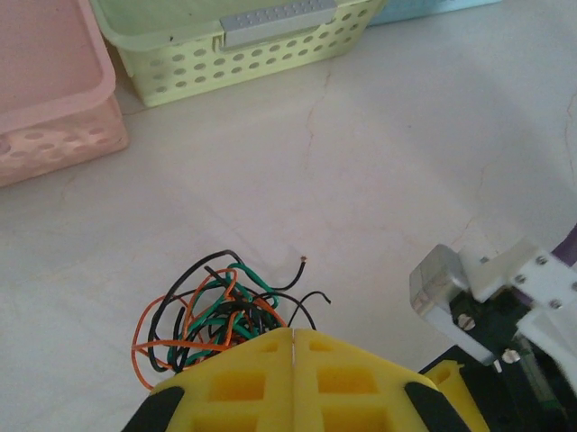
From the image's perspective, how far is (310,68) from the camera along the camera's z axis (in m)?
0.314

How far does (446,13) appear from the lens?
368 mm

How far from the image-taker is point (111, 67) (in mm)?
185

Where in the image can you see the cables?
(206, 315)

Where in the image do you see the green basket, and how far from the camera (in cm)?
[234, 54], 24.9 cm

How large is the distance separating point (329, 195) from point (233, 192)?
0.076 m

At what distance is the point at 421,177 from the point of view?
0.308 metres

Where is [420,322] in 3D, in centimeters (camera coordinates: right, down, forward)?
(10.2, 8.3, 27.3)

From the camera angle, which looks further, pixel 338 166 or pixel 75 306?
pixel 338 166

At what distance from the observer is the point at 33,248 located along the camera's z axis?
230 mm

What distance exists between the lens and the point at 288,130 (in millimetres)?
293

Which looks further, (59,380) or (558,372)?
(59,380)

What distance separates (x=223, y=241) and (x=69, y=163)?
0.117 metres

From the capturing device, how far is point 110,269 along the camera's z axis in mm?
237

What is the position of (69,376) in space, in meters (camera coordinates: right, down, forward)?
(-0.135, 0.099, 0.216)

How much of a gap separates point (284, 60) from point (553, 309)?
24.8 centimetres

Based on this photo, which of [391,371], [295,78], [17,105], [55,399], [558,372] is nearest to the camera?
[391,371]

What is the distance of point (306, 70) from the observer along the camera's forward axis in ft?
1.025

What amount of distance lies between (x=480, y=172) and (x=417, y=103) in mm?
86
